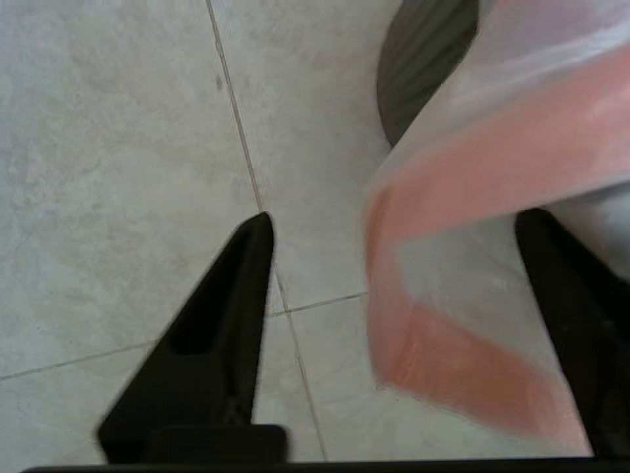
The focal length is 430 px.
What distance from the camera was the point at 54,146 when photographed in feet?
1.126

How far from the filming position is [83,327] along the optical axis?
1.225 ft

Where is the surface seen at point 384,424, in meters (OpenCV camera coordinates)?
(0.067, 0.181, 0.405)

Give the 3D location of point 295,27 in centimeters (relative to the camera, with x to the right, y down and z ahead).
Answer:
(-1.4, -15.2, 31.7)

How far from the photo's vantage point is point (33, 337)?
0.375 metres

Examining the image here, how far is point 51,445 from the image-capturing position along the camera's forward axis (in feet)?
1.327

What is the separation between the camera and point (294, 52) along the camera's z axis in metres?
0.322

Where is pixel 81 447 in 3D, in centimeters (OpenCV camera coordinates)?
(-21.1, 19.3, 40.6)

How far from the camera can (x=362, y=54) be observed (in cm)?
32.4

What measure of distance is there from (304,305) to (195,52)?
216 millimetres

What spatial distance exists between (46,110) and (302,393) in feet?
1.013

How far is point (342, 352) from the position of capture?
1.261 feet

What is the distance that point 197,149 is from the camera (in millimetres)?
345

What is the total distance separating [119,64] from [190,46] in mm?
55

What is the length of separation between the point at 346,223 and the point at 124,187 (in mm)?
177

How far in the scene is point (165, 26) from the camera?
31.7cm

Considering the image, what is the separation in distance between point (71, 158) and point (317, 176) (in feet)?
0.616

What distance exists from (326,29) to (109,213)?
0.219 meters
